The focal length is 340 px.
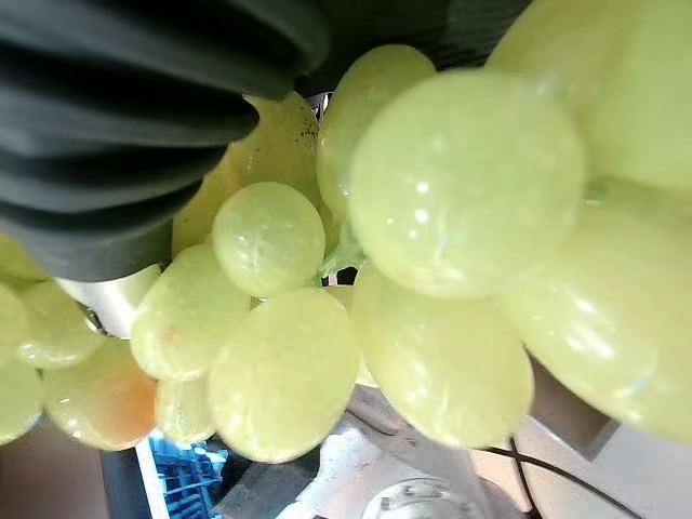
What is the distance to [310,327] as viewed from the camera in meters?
0.08

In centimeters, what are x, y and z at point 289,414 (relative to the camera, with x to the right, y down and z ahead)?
(-0.9, 3.0, 7.6)

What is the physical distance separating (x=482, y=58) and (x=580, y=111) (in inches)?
1.60

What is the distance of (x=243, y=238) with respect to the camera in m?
0.08

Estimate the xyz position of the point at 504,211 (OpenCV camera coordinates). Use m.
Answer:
(0.027, -0.010, 0.054)

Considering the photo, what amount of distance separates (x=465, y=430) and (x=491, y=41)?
8.7 cm

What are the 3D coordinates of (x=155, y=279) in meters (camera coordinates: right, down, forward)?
(-0.045, 0.000, 0.087)

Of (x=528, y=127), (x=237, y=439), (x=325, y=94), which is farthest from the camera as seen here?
(x=325, y=94)

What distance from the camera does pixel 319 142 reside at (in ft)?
0.30

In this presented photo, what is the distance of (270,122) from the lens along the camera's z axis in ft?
0.30

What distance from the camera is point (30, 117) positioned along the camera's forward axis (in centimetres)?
4.2

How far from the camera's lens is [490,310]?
0.07 meters

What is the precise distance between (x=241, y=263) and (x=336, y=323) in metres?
0.03

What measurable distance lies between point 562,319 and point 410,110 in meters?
0.04

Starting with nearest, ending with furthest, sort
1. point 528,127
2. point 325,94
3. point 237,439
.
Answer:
point 528,127 < point 237,439 < point 325,94

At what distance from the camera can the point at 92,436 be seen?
102 mm

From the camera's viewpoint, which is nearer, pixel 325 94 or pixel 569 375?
pixel 569 375

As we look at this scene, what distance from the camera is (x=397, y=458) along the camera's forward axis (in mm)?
176

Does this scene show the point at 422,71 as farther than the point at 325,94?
No

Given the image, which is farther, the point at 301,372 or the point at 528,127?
the point at 301,372

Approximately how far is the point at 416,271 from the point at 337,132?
0.04m

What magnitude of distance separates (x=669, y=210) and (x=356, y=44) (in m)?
0.07

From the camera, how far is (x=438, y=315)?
0.240 feet
